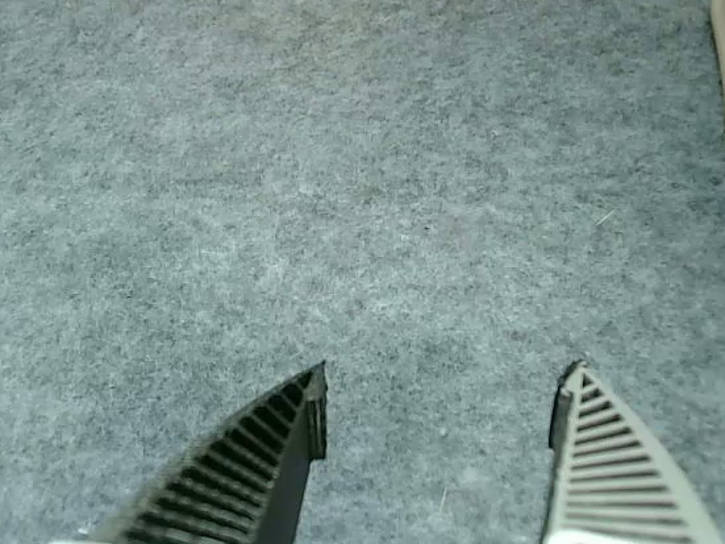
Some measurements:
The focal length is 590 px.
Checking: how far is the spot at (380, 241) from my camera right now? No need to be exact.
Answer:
19 centimetres
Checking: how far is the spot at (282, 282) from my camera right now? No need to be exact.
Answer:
19 centimetres
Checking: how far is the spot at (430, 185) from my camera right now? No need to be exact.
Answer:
20 centimetres
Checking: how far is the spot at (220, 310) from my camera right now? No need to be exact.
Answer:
19 centimetres
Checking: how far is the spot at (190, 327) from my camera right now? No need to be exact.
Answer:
19 centimetres
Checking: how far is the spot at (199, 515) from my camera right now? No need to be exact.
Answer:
9 centimetres
